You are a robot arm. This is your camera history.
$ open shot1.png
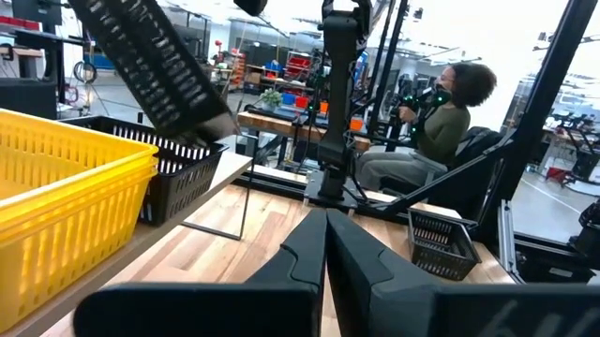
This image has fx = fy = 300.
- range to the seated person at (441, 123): 182.3 centimetres
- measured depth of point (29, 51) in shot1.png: 311.7 centimetres
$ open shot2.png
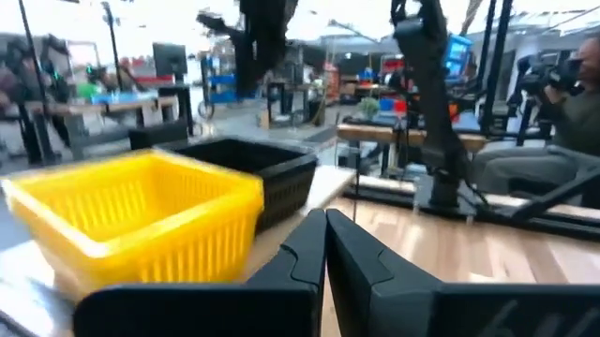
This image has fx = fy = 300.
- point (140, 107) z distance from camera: 360.3 centimetres
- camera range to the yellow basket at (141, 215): 29.0 centimetres
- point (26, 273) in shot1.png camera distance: 13.1 centimetres
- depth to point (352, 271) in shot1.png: 7.0 centimetres
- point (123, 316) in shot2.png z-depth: 3.4 centimetres
